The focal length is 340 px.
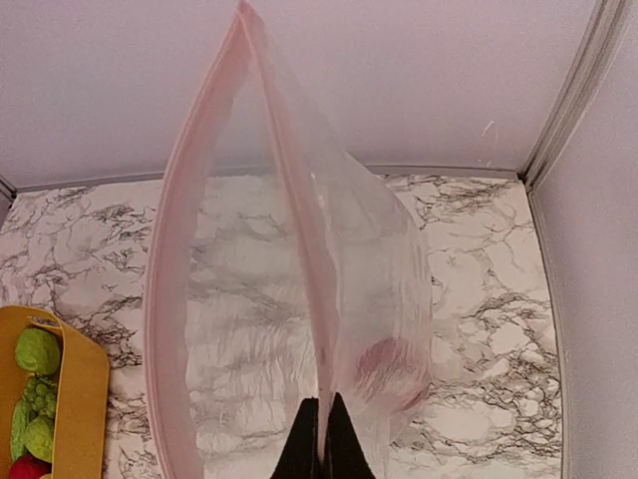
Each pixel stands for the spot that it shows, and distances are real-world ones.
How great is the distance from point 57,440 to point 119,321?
215 mm

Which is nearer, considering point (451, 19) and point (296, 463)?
point (296, 463)

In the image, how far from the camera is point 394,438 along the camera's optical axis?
34.0 cm

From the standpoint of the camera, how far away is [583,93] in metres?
0.333

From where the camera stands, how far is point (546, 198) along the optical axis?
1.521ft

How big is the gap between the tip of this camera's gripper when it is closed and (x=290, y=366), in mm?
298

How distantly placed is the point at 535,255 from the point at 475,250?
101 mm

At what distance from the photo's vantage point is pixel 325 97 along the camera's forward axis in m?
0.446

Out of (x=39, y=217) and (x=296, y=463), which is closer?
(x=296, y=463)

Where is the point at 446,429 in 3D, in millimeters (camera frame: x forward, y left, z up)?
(342, -160, -228)

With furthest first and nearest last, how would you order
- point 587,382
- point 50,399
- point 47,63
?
point 47,63 > point 50,399 > point 587,382

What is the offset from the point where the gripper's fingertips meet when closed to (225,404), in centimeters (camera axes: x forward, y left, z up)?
(26.4, 10.0, -14.3)

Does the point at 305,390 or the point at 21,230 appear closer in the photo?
the point at 305,390

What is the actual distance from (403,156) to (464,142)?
0.332 ft

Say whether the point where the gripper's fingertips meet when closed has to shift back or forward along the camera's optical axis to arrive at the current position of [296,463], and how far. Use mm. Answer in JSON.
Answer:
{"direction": "back", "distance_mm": 32}

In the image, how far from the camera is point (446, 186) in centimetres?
50.7

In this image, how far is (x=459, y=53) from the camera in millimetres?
358

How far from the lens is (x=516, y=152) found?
48.2 centimetres

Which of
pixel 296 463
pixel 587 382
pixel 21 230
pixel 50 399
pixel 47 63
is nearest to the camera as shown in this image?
pixel 296 463

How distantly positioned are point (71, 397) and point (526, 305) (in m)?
0.594

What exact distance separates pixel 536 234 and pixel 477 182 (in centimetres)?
12.8

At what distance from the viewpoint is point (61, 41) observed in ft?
1.147

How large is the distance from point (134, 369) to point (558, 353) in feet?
1.926

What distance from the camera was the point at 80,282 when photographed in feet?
1.625

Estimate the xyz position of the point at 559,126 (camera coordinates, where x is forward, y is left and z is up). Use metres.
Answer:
(0.396, -0.366, 0.162)

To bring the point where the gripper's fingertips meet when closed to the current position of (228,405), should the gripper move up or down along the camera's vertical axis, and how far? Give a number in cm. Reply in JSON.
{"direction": "down", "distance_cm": 14.3}

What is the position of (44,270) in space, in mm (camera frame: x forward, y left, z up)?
(518, 509, -66)
